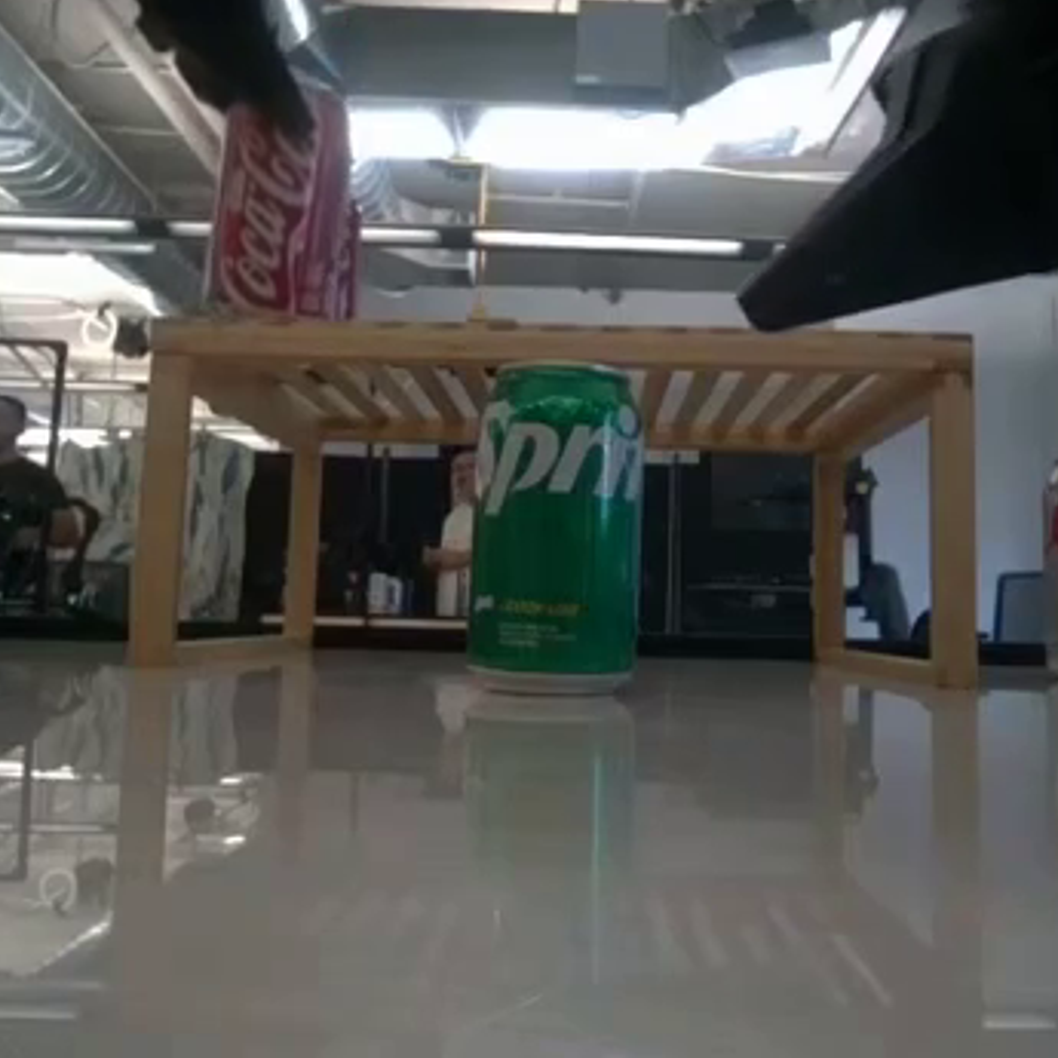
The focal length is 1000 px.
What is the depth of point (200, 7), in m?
0.47
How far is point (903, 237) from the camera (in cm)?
23.3
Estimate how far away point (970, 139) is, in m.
0.23
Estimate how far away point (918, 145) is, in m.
0.22
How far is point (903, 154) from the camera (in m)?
0.22
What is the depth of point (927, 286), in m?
0.23
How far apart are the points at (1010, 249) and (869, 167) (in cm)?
4.1
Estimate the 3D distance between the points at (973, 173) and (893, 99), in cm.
3.9
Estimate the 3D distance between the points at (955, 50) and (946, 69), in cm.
0.5
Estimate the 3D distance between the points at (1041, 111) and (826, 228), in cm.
5.0
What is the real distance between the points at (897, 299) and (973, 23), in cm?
6.0
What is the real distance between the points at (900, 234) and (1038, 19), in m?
0.07
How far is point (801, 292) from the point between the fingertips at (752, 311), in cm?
1.4
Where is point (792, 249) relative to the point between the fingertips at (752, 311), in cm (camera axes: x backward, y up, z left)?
0.9, 1.3, -0.8
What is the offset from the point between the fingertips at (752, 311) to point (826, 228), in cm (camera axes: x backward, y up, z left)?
1.6, 1.6, -1.4
